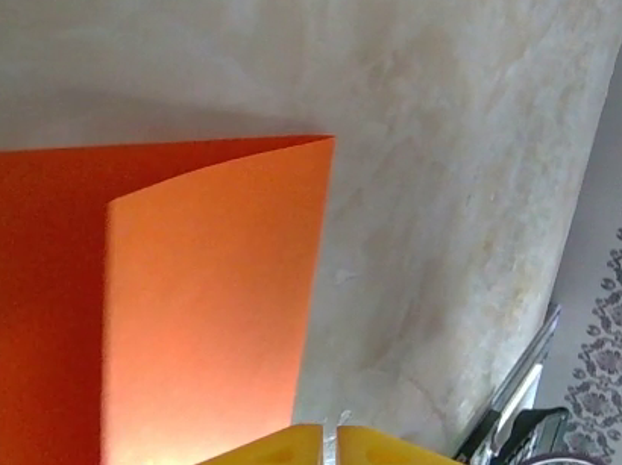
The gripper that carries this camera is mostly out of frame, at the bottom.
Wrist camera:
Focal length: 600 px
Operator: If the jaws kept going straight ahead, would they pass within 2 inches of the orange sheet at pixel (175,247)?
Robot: Yes
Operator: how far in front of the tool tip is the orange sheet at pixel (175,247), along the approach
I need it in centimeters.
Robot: 3.9
